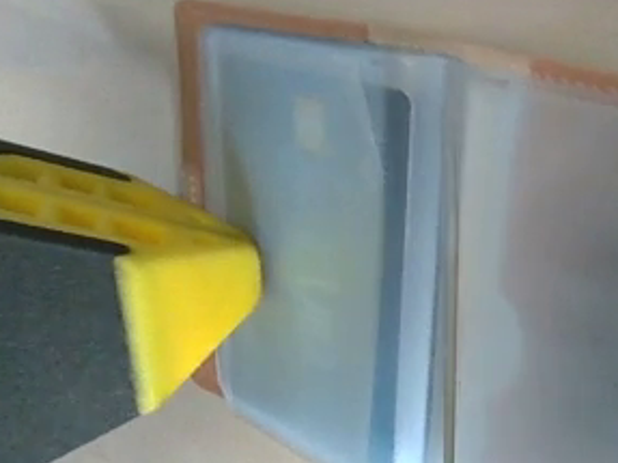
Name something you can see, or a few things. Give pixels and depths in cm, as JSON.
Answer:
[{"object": "open card holder", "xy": [614, 302], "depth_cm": 13.8}]

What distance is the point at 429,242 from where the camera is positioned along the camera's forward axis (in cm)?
15.5

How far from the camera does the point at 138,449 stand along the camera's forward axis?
0.29m

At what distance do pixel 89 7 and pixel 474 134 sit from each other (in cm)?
14.0

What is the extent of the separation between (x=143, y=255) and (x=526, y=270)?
7.3cm

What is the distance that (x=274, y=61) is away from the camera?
175 mm

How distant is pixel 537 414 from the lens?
15.4 centimetres

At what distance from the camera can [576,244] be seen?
141 millimetres

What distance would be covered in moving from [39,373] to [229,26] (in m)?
0.08

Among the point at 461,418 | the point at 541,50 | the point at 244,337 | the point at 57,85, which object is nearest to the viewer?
the point at 541,50

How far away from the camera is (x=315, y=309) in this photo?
182 millimetres

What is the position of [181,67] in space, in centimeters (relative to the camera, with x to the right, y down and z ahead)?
(-3.1, -4.0, 22.0)

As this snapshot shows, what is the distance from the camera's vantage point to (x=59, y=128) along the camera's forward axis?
27.6 cm

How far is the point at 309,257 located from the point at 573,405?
0.207 feet

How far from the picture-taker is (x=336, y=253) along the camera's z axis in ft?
0.57

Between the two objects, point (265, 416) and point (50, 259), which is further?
point (265, 416)

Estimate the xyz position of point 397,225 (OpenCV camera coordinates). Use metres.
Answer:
(0.017, -0.001, 0.158)

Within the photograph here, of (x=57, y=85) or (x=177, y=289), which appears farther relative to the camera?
(x=57, y=85)
